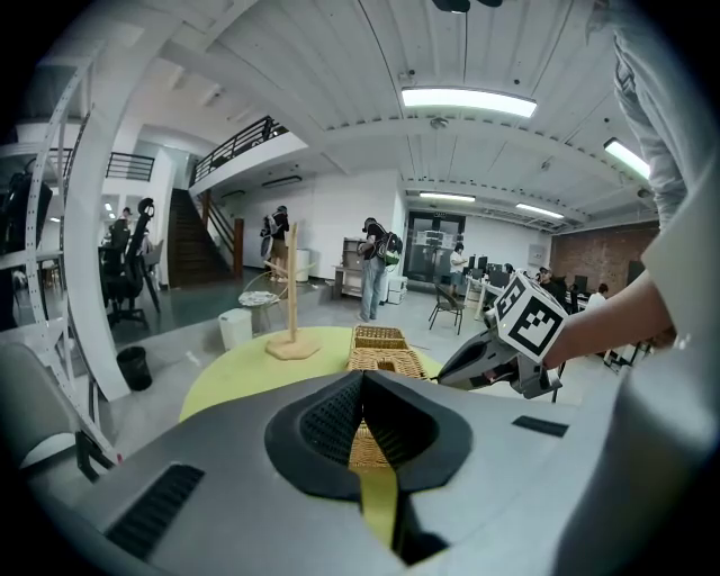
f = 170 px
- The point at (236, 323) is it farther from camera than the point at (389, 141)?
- Nope.
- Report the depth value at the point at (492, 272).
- 2.52 m.
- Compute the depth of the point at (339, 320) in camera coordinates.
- 2.55 m.
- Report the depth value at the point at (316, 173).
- 3.41 m.
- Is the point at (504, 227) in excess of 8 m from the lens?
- Nope.
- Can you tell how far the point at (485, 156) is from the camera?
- 1.98 m.
